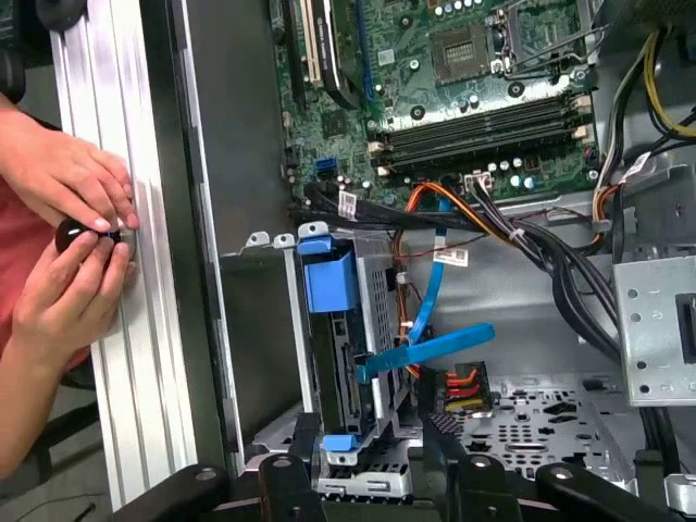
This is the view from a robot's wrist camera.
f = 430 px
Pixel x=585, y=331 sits 22 centimeters from the camera.
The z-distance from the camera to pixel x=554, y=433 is 26 centimeters.
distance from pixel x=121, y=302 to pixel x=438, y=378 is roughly 42 centimeters
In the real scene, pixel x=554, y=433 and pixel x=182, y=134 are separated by 28 centimeters, point to point.
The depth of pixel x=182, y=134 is 24 centimeters.
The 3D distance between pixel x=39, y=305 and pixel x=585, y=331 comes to 46 centimeters.
